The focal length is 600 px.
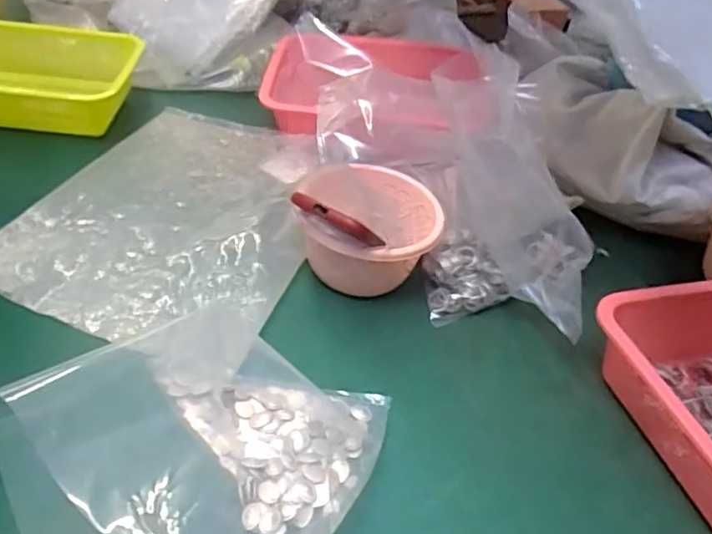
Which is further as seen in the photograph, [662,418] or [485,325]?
[485,325]

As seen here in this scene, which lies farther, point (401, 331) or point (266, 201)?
point (266, 201)

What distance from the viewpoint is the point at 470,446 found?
519mm

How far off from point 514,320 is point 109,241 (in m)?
0.440

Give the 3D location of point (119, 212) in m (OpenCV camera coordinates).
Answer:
(-0.269, -0.062, 0.660)

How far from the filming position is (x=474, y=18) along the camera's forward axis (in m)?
1.084

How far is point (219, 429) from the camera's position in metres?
0.478

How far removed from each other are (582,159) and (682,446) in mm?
359

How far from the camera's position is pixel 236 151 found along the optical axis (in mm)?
792

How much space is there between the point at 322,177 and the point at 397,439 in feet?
0.906

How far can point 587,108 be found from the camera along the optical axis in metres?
0.769

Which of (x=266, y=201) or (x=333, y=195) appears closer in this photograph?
(x=333, y=195)

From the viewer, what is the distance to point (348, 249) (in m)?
0.550

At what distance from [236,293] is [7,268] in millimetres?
226

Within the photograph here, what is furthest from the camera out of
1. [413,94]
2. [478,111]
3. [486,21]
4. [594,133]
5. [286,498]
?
[486,21]

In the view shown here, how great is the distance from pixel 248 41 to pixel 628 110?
1.744ft

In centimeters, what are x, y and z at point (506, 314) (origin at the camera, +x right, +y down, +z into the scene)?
(15.8, 5.0, 64.9)

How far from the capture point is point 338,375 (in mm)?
541

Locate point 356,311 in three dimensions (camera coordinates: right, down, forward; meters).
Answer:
(0.000, 0.045, 0.616)

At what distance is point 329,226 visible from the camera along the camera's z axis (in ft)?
1.772

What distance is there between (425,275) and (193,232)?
0.259 m

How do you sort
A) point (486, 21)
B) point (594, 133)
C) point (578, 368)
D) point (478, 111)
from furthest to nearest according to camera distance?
point (486, 21) > point (594, 133) > point (578, 368) > point (478, 111)

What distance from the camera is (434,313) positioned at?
24.42 inches
